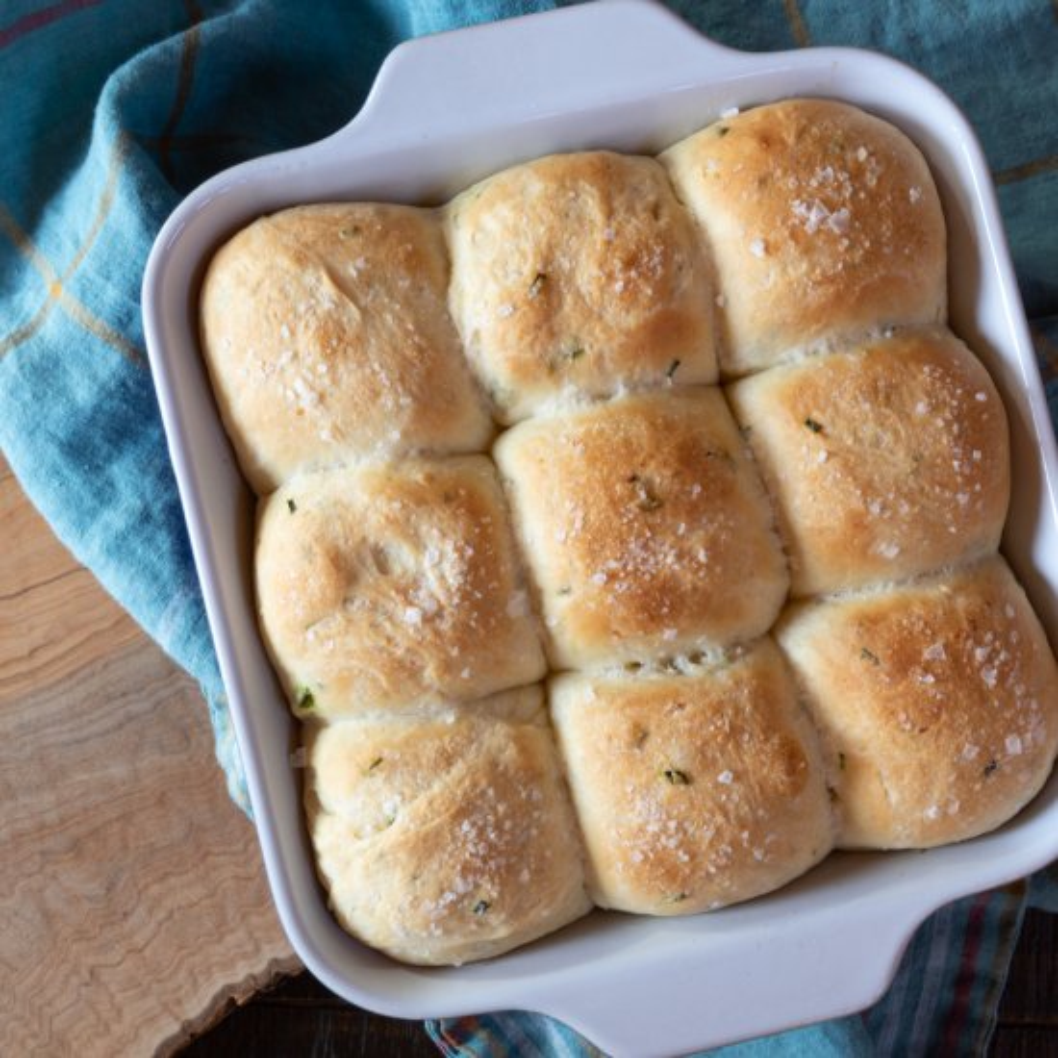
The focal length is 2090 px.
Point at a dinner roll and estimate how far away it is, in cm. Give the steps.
Location: (641, 526)
Edges: (545, 418), (741, 637)
Apparent size = sqrt((741 - 545)^2 + (637 - 418)^2) = 294 px
Actual size ≈ 7.4 cm
Depth = focal length * actual size / apparent size = 2090 * 7.4 / 294 = 52.6 cm
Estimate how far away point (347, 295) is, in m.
0.529
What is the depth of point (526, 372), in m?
0.533
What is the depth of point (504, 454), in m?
0.543
